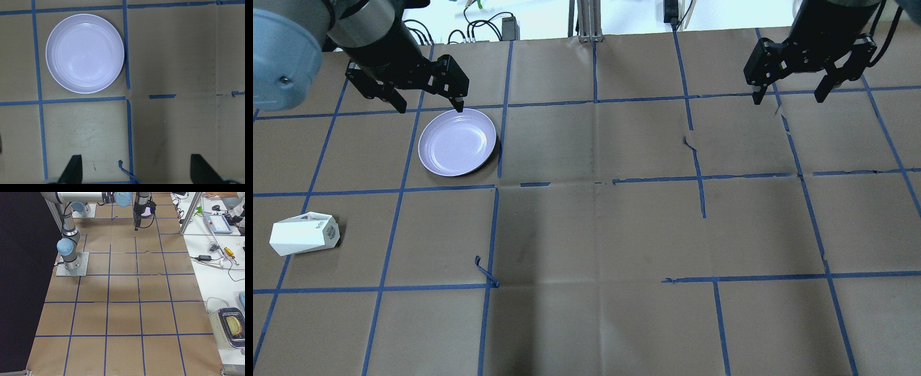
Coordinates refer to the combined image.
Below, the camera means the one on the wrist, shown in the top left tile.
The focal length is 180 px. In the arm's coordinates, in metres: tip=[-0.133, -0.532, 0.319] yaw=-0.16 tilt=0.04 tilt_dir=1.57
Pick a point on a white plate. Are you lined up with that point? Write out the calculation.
White plate: at (85, 53)
Going straight down, the gripper lands at: (128, 105)
Gap right in the image ≈ -0.115 m
Gap up in the image ≈ 0.140 m
Image right, in the arm's axes = (cos(yaw), sin(yaw)) = (cos(-0.16), sin(-0.16)) = (0.987, -0.159)
Image up, in the arm's axes = (-sin(yaw), cos(yaw)) = (0.159, 0.987)
Move = gap right × image right + gap up × image up = -0.115 × (0.987, -0.159) + 0.140 × (0.159, 0.987) = (-0.091, 0.156) m
Target = tip + move = (-0.133, -0.532) + (-0.091, 0.156) = (-0.224, -0.376) m
Length of the move = √((-0.091)² + 0.156²) = 0.181 m
Lined up (within 0.02 m)? 0.181 ≥ 0.02, so no
